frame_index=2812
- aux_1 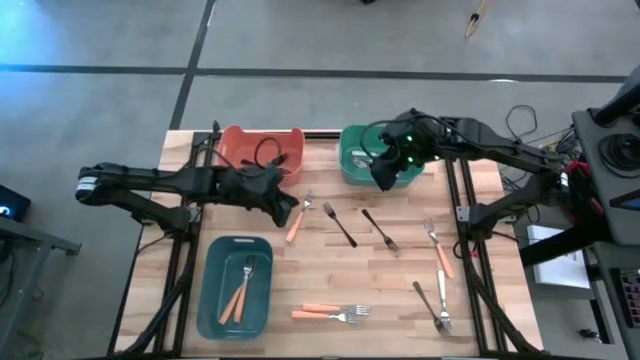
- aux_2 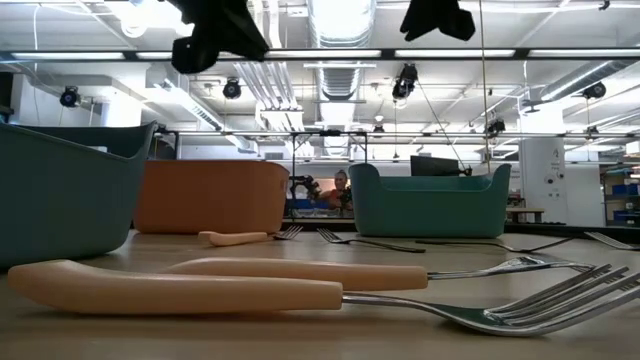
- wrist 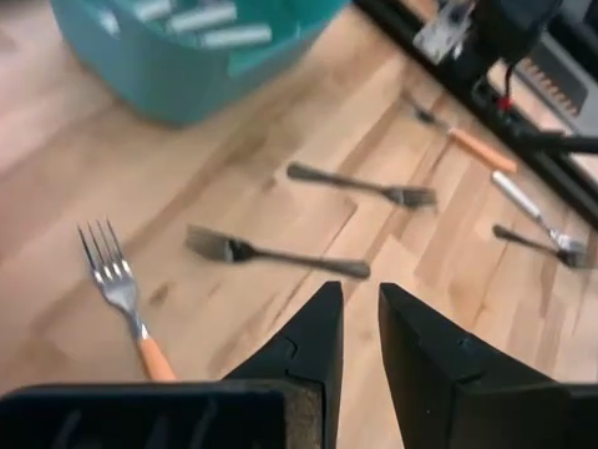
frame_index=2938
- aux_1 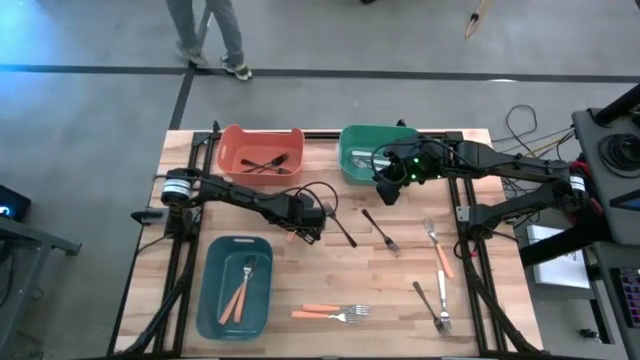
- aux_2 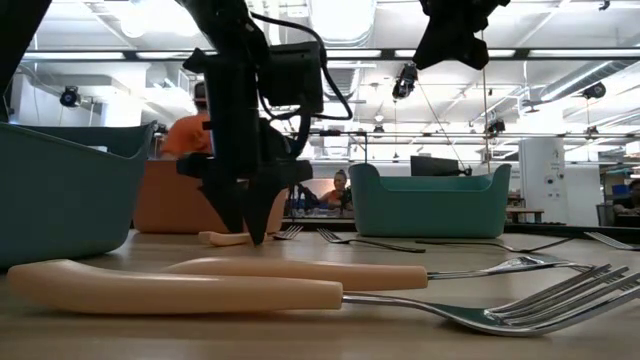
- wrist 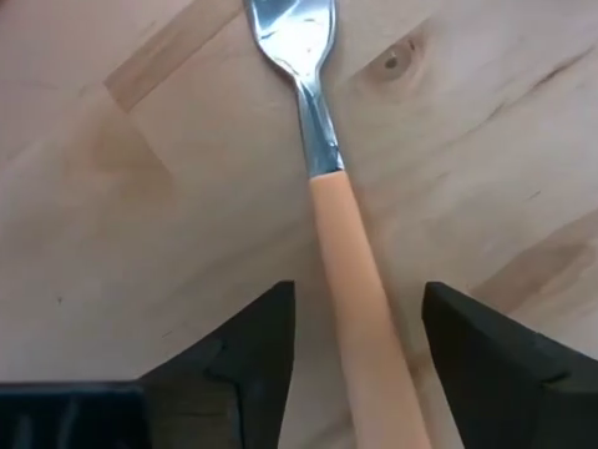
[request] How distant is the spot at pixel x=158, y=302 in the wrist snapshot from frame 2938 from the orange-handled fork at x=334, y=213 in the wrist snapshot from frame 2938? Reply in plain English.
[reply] It's about 58 mm.
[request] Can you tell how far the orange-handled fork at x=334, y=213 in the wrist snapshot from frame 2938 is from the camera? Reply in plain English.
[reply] Depth: 105 mm.
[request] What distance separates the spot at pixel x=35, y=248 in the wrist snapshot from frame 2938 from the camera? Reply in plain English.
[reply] The spot at pixel x=35, y=248 in the wrist snapshot from frame 2938 sits about 125 mm away.
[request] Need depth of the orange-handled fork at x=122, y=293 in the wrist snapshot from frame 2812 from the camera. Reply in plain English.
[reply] Approximately 302 mm.
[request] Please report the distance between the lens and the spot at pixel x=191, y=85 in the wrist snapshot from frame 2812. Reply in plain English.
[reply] I'd say 316 mm.
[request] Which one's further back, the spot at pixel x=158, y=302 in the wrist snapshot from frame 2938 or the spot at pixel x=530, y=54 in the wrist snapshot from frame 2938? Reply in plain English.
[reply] The spot at pixel x=158, y=302 in the wrist snapshot from frame 2938, it's more distant.
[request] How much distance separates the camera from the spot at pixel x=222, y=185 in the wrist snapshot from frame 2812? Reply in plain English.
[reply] Around 372 mm.
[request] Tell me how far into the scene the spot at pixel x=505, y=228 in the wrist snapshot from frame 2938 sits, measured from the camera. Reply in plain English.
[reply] Estimated at 102 mm.
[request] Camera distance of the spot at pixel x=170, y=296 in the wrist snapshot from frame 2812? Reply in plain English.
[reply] I'd estimate 315 mm.
